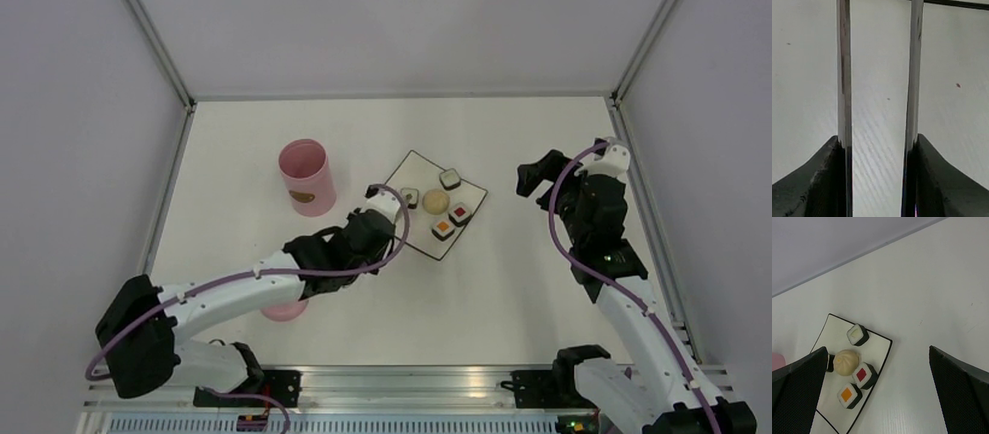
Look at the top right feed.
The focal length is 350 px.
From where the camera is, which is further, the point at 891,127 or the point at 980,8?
the point at 891,127

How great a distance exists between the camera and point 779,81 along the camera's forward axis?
0.897 ft

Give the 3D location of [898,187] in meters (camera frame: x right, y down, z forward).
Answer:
(0.014, 0.060, 0.266)

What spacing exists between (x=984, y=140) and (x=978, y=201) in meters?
0.18

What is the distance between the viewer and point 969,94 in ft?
0.84

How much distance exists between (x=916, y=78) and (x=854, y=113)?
0.05 metres

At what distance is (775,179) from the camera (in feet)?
0.91

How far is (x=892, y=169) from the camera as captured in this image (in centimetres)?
26.5

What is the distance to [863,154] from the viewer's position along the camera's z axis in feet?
0.88

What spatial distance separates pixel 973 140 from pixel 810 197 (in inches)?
7.58

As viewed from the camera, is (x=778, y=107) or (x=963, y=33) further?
(x=778, y=107)

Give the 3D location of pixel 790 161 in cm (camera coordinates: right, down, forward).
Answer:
(-7.2, 4.2, 27.6)

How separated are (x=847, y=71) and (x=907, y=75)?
0.05m

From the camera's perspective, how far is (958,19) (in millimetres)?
253

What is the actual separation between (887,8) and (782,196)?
202 millimetres

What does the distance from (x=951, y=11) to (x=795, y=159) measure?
166mm

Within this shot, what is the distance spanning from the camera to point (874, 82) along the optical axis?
0.865 ft

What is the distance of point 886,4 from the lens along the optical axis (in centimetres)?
25.9

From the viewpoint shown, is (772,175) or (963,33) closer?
(963,33)

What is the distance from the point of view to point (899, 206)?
0.874 ft

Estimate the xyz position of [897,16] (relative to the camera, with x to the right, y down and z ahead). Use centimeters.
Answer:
(1.3, -6.9, 25.8)
